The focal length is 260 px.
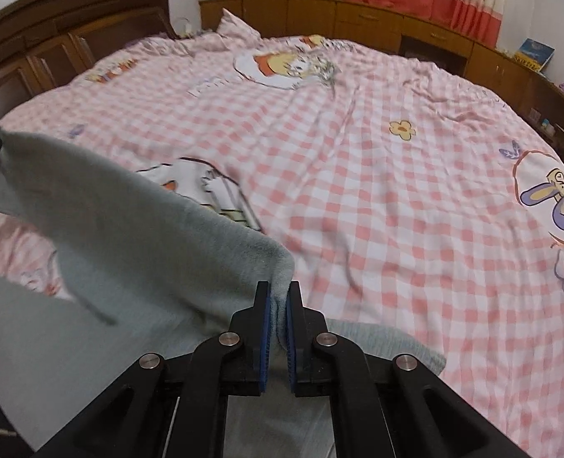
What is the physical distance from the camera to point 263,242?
14.5 cm

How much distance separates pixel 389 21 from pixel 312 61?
150.5 centimetres

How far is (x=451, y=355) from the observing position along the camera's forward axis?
0.609ft

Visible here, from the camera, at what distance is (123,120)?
1.374 ft

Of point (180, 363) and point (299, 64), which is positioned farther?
point (299, 64)

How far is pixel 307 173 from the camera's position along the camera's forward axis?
0.331 m

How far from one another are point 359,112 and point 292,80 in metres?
0.211

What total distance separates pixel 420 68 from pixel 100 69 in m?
1.039

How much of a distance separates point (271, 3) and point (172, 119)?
6.172 feet

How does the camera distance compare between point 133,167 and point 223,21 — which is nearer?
point 133,167

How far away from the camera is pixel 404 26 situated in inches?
52.21

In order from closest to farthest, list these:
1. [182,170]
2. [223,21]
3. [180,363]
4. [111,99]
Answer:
1. [180,363]
2. [182,170]
3. [111,99]
4. [223,21]

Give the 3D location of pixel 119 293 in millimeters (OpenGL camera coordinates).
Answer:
(-124, -50, -163)

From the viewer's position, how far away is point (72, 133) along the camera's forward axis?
1.326 ft

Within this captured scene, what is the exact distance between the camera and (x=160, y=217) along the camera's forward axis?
147mm

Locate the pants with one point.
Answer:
[146, 243]

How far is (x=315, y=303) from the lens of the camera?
23.4cm

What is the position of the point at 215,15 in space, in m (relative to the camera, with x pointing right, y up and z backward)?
(-0.563, 1.813, -1.575)
